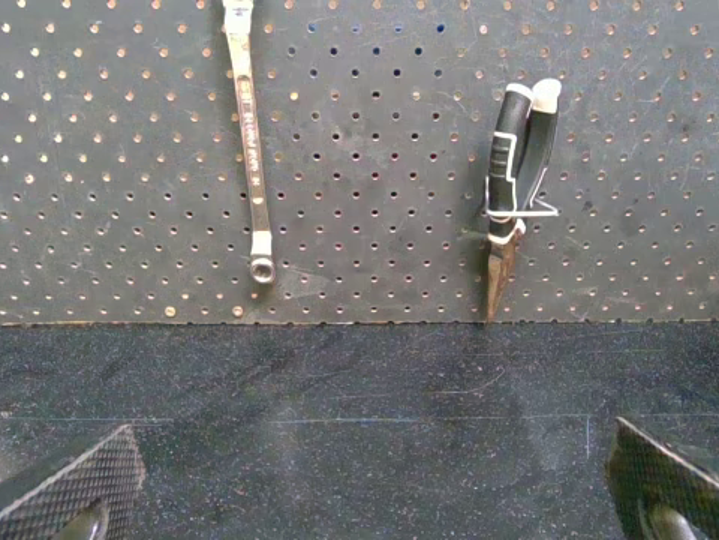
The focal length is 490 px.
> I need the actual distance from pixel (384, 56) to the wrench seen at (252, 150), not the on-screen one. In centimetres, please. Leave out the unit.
10.1
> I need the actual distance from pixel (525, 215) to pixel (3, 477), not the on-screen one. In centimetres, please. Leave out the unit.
33.8
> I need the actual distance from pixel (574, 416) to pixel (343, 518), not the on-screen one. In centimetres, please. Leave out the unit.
15.6
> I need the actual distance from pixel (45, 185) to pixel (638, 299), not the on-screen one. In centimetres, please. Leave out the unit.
44.1
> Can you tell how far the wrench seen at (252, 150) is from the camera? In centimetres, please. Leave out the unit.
31.2
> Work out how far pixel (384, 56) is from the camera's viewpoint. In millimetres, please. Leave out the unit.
297
